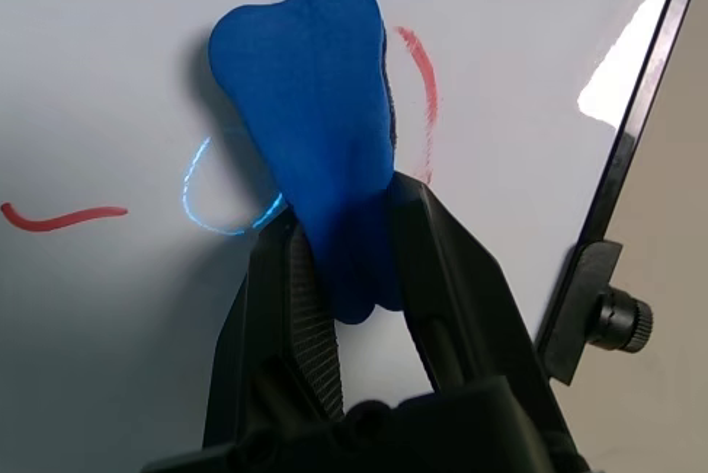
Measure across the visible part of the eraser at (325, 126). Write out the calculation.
Physical size ≈ 7.6 cm
Opposite edges: (281, 1), (391, 308)
Size in the image = √((391 − 281)² + (308 − 1)²) = 326 px
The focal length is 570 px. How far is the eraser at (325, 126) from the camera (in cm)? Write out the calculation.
Distance from the camera = focal length × physical size / size in the image = 570 × 7.6 / 326 = 13.3 cm
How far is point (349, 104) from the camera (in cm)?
13.1
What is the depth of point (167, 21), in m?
0.159
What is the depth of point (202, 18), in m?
0.159
